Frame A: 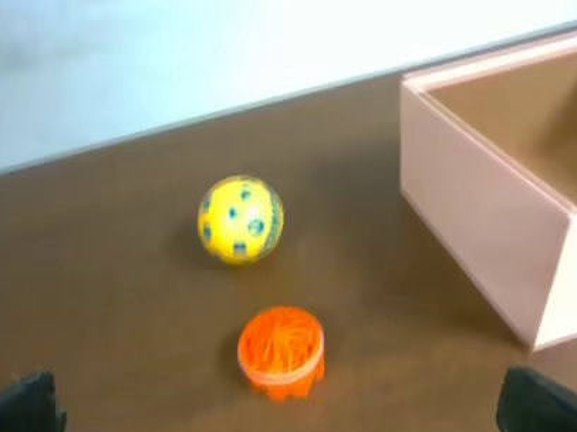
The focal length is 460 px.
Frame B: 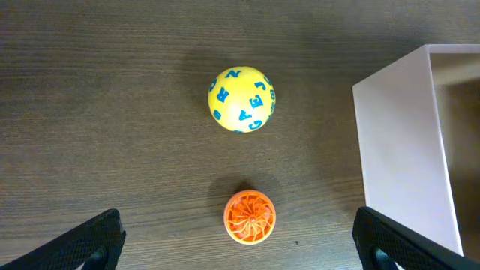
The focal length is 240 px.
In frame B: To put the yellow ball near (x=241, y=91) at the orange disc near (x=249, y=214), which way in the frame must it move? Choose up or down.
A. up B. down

B

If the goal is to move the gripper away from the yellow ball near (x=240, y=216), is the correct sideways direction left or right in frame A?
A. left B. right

B

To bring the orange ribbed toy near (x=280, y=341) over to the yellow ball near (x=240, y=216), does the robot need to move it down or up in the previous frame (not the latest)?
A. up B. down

A

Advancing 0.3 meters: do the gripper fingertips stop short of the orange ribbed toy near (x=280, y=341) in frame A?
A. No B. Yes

A

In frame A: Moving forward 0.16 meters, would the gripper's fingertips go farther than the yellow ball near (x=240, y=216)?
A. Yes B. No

B

